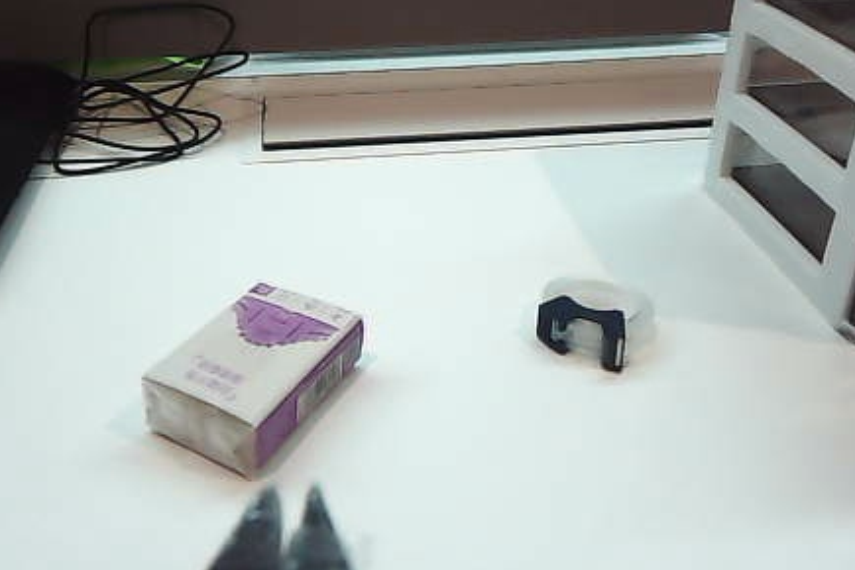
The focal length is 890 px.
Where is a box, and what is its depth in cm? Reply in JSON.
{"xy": [258, 368], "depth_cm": 32.9}
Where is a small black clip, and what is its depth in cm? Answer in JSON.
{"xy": [555, 313], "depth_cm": 38.0}
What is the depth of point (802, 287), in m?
0.42
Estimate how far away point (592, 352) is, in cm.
37.8
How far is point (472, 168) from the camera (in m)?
0.54
